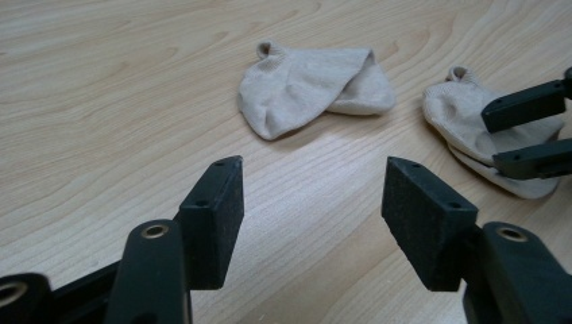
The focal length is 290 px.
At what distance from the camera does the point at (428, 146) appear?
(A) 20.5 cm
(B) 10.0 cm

A

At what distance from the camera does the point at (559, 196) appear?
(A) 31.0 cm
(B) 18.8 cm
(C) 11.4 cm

B

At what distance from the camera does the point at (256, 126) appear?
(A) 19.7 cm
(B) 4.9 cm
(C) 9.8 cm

A

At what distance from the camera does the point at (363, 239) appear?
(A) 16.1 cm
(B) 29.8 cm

A

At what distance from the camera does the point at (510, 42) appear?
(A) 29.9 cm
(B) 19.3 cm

A

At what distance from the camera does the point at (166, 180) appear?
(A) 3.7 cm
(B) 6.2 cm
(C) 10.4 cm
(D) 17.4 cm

D

